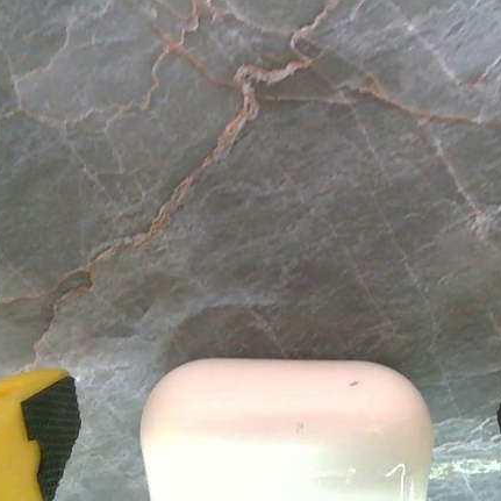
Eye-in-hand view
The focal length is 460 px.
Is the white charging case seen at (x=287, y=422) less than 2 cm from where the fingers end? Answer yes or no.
Yes.
